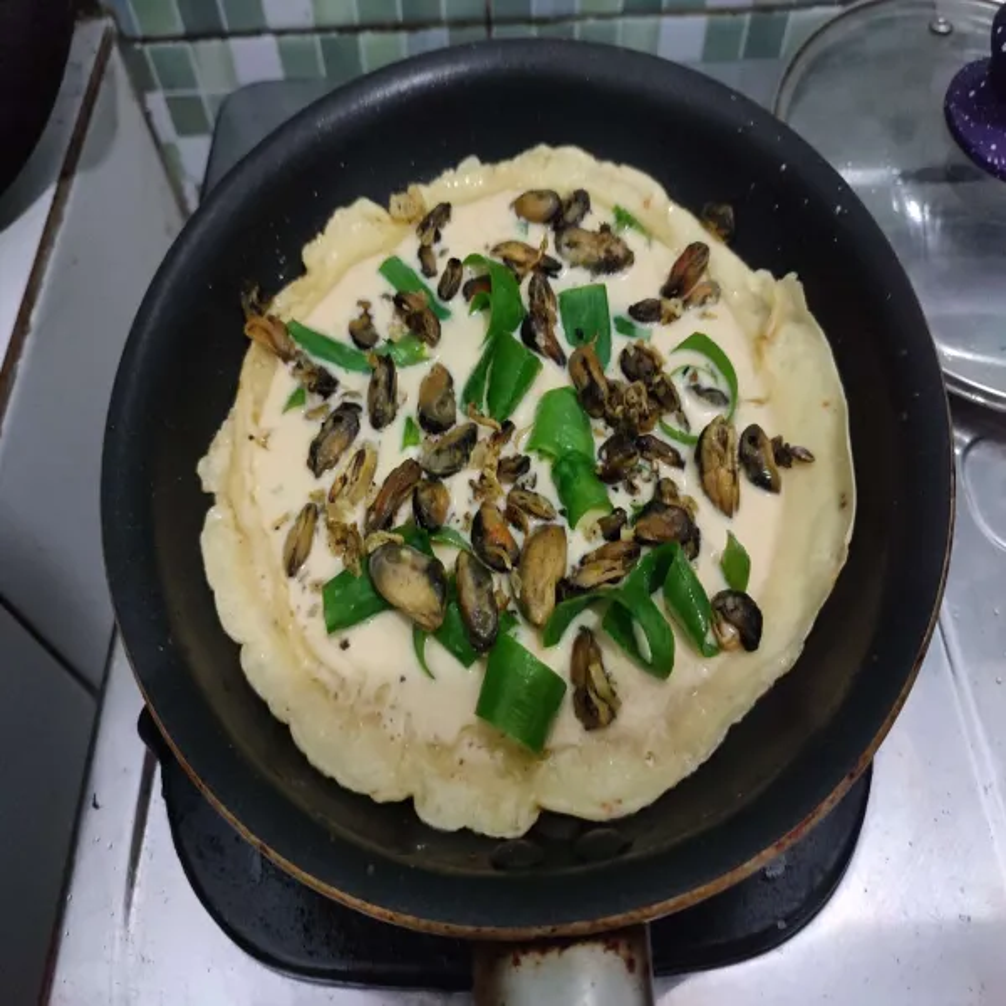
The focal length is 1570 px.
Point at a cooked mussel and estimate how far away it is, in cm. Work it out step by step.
Position in the image: (720, 465)
Endpoints: (716, 416), (726, 515)
Span in pixels = √((726 - 716)² + (515 - 416)²) = 100 px
Physical span ≈ 3.0 cm
Distance from the camera = focal length × physical span / span in pixels = 1570 × 3.0 / 100 = 47.1 cm
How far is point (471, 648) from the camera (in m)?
0.45
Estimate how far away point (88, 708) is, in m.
0.50
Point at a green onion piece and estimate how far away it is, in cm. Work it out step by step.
Position in the image: (520, 694)
Endpoints: (500, 636), (539, 751)
Span in pixels = √((539 - 500)² + (751 - 636)²) = 121 px
Physical span ≈ 3.4 cm
Distance from the camera = focal length × physical span / span in pixels = 1570 × 3.4 / 121 = 44.1 cm
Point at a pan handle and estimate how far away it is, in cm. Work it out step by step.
Position in the image: (567, 971)
Endpoints: (475, 976), (651, 966)
Span in pixels = √((651 - 475)² + (976 - 966)²) = 176 px
Physical span ≈ 4.3 cm
Distance from the camera = focal length × physical span / span in pixels = 1570 × 4.3 / 176 = 38.4 cm
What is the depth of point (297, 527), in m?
0.47
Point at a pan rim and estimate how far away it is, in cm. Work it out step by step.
Position in the image: (129, 537)
Endpoints: (398, 67), (471, 933)
Span in pixels = √((471 - 398)² + (933 - 67)²) = 869 px
Physical span ≈ 23.7 cm
Distance from the camera = focal length × physical span / span in pixels = 1570 × 23.7 / 869 = 42.8 cm
